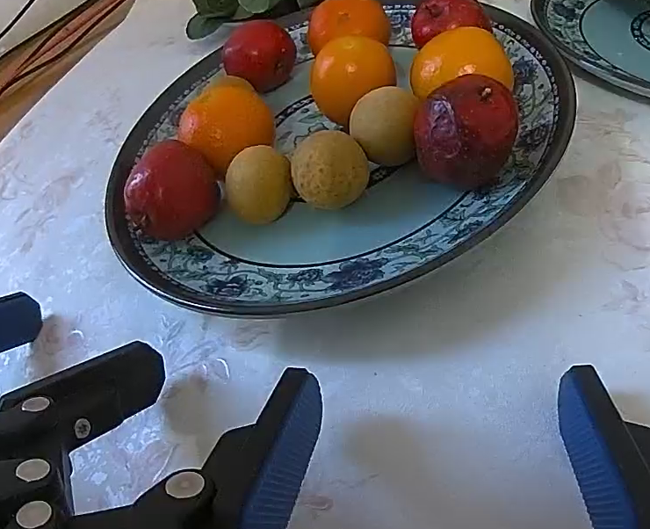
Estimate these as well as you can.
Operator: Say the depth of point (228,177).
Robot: 6.8 in
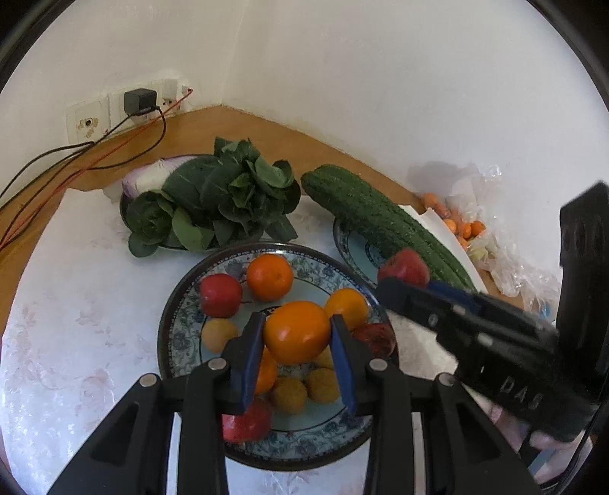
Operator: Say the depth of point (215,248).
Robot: 7.3 in
